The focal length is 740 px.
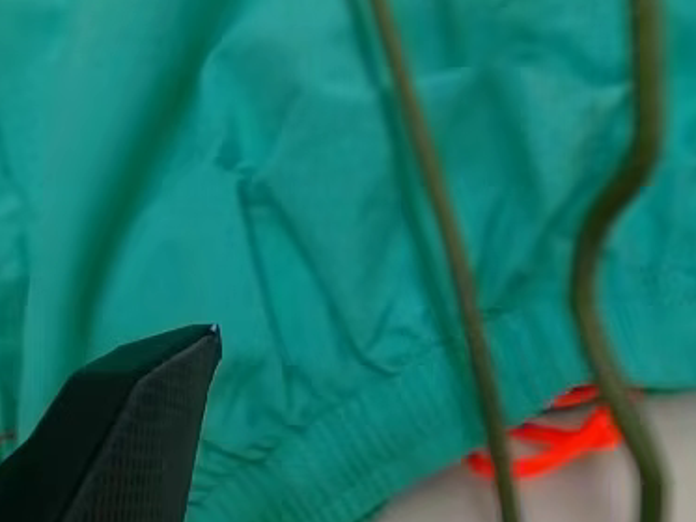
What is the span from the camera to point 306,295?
0.166 meters

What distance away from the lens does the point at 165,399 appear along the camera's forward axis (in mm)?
84

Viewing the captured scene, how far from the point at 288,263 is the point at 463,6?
0.265ft

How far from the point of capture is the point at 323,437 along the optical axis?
162 millimetres

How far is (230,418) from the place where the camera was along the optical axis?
15.7 centimetres

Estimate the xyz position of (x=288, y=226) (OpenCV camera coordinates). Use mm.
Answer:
(-13, -8, 169)

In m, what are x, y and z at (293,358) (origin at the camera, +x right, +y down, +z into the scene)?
(-0.012, 0.021, 0.162)

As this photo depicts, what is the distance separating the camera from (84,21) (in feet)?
0.589

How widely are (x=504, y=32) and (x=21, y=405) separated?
14.1 cm

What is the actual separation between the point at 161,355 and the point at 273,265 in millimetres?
81

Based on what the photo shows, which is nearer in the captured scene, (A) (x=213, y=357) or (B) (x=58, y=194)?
(A) (x=213, y=357)

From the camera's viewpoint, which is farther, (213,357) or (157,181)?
(157,181)

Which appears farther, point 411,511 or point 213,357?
point 411,511

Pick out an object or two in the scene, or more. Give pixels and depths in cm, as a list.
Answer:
- orange tag (551, 440): 17.1 cm

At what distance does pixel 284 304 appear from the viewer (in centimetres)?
16.5

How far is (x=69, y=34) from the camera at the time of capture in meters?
0.178

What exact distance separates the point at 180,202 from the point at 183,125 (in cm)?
2.0

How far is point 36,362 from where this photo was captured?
155 millimetres
